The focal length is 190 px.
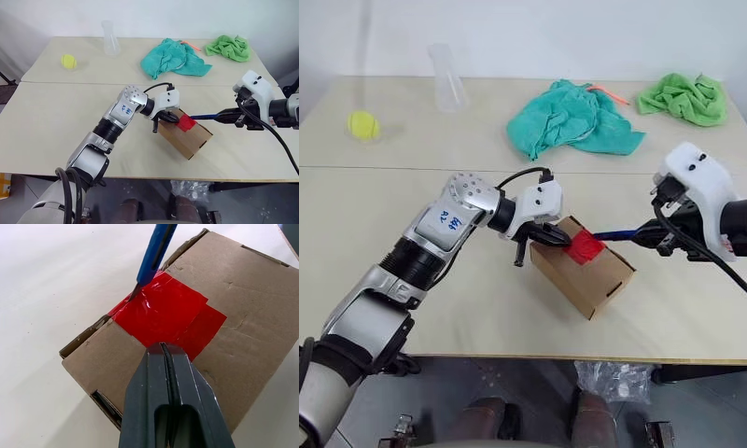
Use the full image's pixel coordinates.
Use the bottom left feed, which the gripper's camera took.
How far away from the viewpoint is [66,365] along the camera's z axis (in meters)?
0.101

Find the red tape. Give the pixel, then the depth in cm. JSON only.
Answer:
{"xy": [163, 315], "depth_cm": 11.6}

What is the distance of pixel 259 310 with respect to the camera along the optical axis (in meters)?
0.115

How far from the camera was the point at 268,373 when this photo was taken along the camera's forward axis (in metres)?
0.096

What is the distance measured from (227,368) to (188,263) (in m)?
0.083

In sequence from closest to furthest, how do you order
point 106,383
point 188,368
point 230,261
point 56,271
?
1. point 188,368
2. point 106,383
3. point 230,261
4. point 56,271

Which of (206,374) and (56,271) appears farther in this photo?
(56,271)

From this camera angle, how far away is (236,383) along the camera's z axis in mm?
94

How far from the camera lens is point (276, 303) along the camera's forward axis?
0.380 feet

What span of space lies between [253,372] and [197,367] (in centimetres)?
2.9

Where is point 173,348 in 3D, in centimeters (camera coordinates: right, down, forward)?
(1.1, 0.5, 8.6)

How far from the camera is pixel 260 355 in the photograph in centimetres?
10.1

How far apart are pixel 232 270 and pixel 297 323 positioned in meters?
0.054

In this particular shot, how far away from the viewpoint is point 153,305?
12.0cm

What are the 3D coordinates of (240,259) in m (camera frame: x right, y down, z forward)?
(0.067, -0.059, 0.135)

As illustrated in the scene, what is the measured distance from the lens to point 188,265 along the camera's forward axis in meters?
0.135

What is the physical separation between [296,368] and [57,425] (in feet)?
0.575

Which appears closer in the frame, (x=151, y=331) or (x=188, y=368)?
(x=188, y=368)
